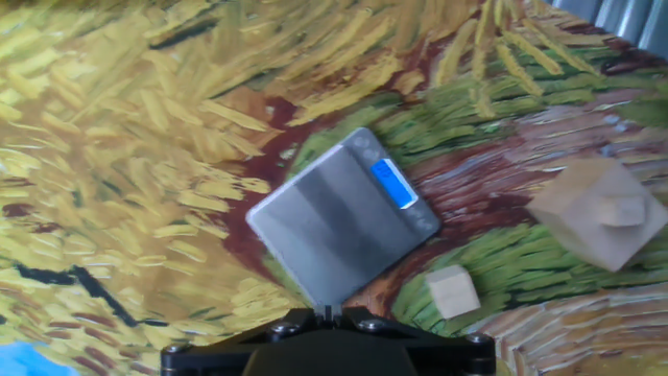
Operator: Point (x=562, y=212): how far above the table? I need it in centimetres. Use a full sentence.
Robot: Point (x=562, y=212) is 5.7 centimetres above the table.
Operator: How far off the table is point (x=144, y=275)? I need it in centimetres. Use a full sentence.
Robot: Relative to the table, the height of point (x=144, y=275) is 0.0 centimetres.
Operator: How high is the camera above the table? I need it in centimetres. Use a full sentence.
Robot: The camera is 39.4 centimetres above the table.
